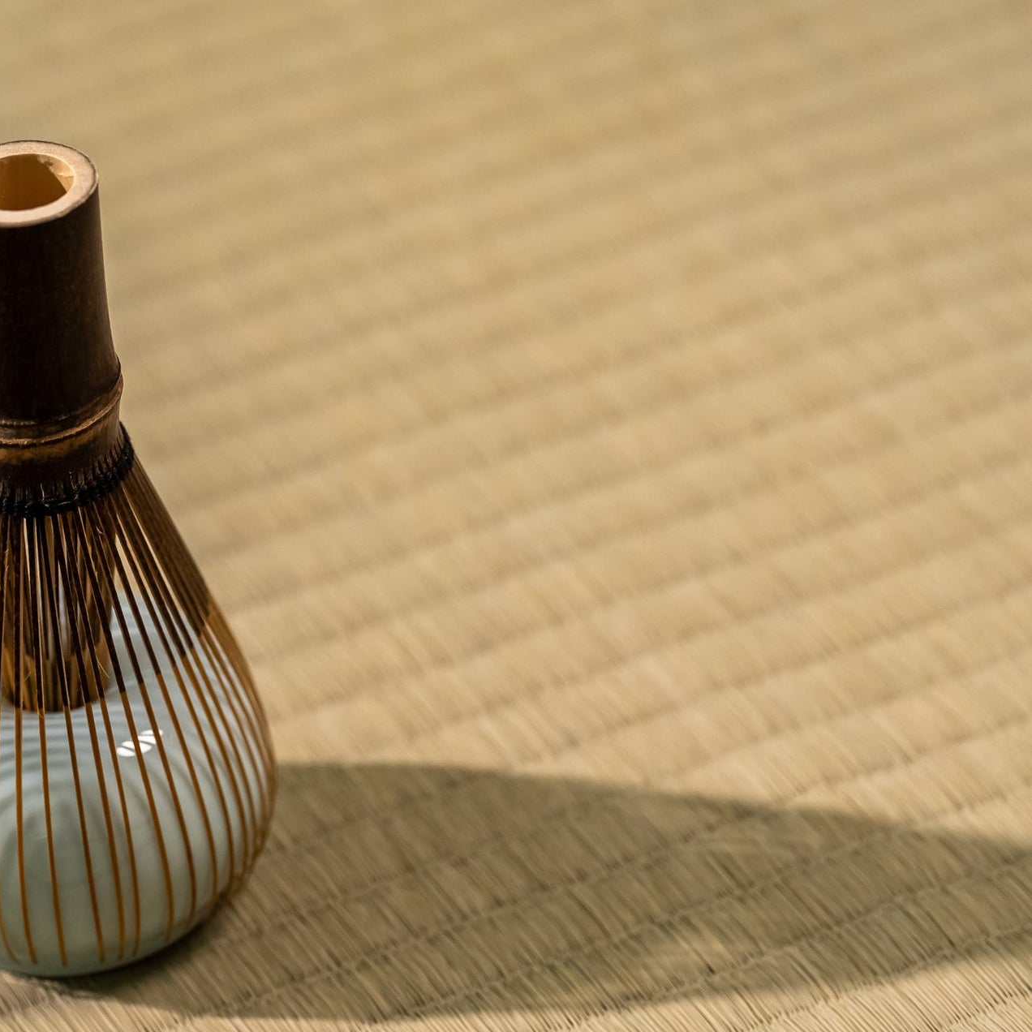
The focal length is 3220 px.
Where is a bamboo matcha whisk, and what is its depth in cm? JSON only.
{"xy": [55, 629], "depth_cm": 46.0}
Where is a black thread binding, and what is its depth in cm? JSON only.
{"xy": [40, 496], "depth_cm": 44.9}
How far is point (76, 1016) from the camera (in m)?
0.503
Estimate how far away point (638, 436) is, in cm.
59.2
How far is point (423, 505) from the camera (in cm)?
58.3
